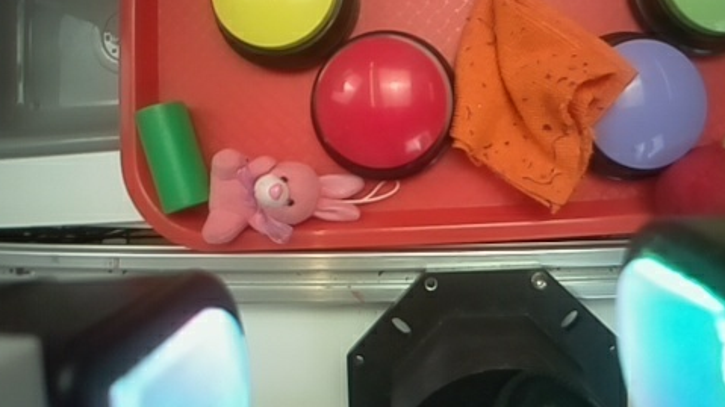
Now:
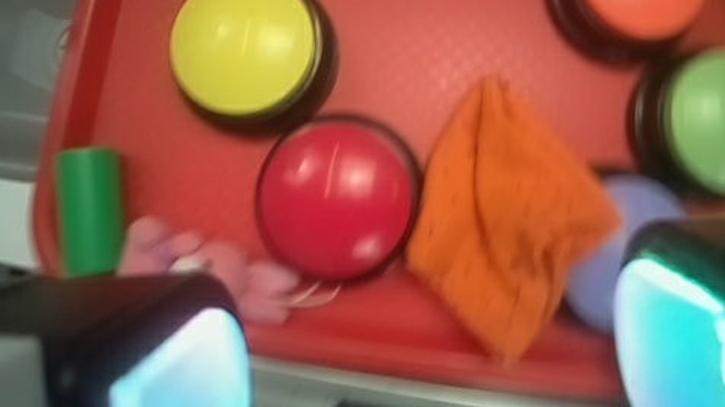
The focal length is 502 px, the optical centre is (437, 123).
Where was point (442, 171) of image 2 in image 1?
[469, 63]
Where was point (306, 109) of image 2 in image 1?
[339, 36]
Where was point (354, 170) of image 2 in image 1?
[392, 78]
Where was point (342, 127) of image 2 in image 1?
[374, 44]
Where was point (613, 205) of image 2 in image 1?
[626, 61]
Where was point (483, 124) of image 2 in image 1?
[497, 16]
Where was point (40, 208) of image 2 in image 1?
[130, 162]
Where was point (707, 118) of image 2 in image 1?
out of view
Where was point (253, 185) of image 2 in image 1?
[307, 111]
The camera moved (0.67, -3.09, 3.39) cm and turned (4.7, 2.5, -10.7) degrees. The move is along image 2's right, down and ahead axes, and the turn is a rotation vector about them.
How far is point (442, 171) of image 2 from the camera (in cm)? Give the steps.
Match in image 1: (469, 63)
Lens distortion: small
Without the rotation = (469, 63) rotated by (-4.7, -2.5, 10.7) degrees = (454, 109)
Disparity in y = 109 - 171 = -62 px
Pixels from centre = 109 - 123 = -14 px
Depth = (focal length * move down - pixels from centre * move ahead) / disparity = (502 * (-3.09) - (-14) * 3.39) / (-62) = (-1551.18 - (-47.46)) / (-62) = -1503.72 / (-62) = 24.3 cm
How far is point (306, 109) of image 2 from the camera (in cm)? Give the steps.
Match in image 1: (339, 36)
Lens distortion: small
Without the rotation = (339, 36) rotated by (-4.7, -2.5, 10.7) degrees = (332, 59)
Disparity in y = 59 - 109 = -50 px
Pixels from centre = 59 - 123 = -64 px
Depth = (focal length * move down - pixels from centre * move ahead) / disparity = (502 * (-3.09) - (-64) * 3.39) / (-50) = (-1551.18 - (-216.96)) / (-50) = -1334.22 / (-50) = 26.7 cm
